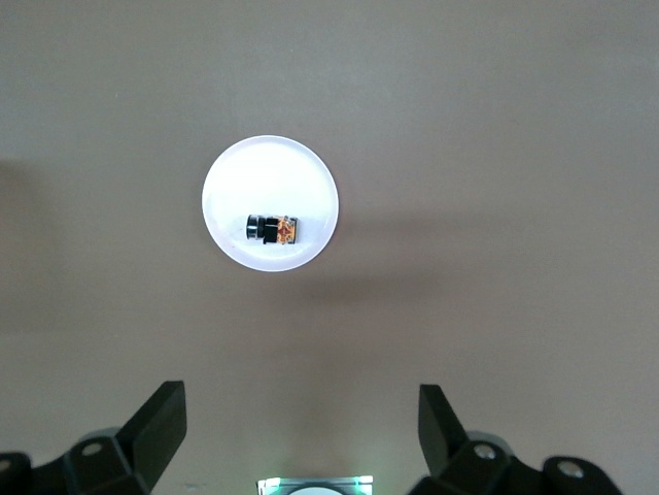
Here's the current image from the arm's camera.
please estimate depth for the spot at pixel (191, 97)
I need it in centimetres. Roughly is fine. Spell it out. Fifty-three centimetres
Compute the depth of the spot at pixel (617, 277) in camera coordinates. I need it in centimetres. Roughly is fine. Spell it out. Fifty-eight centimetres
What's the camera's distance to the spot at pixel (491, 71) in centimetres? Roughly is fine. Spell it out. Fifty-one centimetres
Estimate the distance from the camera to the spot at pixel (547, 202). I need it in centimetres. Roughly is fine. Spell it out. Fifty-five centimetres
